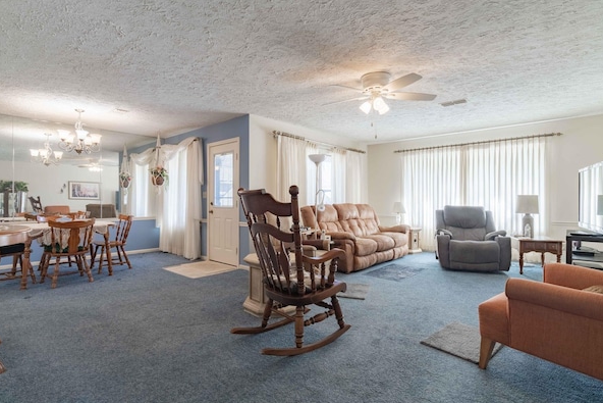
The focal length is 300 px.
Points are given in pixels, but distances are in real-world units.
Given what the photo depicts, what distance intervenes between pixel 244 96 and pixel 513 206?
16.2 feet

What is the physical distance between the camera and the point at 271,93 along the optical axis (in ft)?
12.7

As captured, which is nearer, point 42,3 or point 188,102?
point 42,3

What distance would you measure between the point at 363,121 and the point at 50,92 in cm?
448

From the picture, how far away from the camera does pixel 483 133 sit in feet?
19.2

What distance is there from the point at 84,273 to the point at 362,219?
4629 mm

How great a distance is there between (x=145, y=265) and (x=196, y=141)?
2342mm

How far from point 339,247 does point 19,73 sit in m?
4.33

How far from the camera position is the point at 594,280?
2006mm

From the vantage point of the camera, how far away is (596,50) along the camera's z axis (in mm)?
2737

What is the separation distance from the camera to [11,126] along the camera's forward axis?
483 cm

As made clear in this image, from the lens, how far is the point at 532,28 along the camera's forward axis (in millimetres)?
2372

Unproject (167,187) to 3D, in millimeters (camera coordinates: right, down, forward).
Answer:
(-2783, -298, 6312)

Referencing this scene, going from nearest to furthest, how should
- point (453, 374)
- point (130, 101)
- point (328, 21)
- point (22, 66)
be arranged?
point (453, 374), point (328, 21), point (22, 66), point (130, 101)

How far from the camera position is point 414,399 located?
1.66m

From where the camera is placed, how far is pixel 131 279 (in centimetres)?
416

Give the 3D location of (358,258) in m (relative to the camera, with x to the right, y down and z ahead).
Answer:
(0.85, 0.85, 4.58)

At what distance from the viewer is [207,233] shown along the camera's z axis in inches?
217

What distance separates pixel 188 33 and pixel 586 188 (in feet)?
16.6

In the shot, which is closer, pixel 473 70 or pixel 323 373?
pixel 323 373

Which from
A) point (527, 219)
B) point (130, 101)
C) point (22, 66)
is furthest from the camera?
point (527, 219)

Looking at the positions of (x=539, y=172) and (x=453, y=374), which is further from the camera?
(x=539, y=172)

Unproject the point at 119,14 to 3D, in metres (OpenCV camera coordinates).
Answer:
(-1.31, -1.34, 2.18)
